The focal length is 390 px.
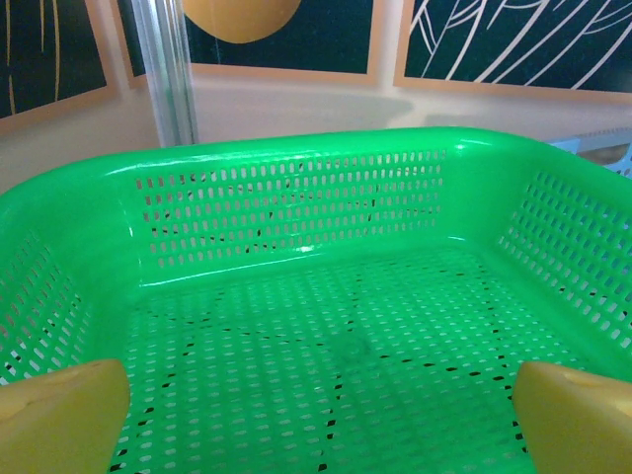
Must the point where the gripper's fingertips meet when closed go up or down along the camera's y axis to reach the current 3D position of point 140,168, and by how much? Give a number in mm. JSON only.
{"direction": "up", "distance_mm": 81}

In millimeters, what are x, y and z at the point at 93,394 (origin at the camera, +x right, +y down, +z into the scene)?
(-46, 32, 80)

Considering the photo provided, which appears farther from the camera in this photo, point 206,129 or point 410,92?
point 206,129

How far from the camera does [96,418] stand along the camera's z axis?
8.1cm

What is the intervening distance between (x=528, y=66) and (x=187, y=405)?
444mm

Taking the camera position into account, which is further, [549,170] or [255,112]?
[255,112]

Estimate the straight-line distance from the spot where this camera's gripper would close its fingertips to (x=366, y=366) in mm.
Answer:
154

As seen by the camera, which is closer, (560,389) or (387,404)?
(560,389)

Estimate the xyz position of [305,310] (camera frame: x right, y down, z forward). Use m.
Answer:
(-0.006, 0.050, 0.276)

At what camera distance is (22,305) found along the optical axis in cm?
18.5

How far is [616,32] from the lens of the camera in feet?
1.226

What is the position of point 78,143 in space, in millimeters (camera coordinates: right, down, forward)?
(-224, -91, 367)

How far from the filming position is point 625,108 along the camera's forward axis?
40.5 cm

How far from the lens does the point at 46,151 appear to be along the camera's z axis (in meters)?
0.335

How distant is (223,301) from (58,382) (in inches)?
8.04

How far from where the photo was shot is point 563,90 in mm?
409

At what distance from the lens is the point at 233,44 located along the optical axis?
0.457 metres

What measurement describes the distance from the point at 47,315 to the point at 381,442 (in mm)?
185

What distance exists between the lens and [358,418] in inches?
8.29

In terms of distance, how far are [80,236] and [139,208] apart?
1.67 inches

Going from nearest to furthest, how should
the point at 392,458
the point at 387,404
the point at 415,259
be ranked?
1. the point at 392,458
2. the point at 387,404
3. the point at 415,259

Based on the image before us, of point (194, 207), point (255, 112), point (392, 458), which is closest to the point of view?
point (392, 458)

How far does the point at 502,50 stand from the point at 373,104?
0.467 feet

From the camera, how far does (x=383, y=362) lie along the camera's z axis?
24.1 cm

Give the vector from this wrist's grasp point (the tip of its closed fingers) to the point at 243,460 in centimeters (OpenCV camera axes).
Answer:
(-3.6, 7.4, 9.6)

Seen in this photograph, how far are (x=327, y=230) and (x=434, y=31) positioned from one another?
25.4 cm

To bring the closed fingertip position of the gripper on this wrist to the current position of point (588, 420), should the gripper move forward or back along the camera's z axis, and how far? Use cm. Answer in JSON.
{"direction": "back", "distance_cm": 2.3}
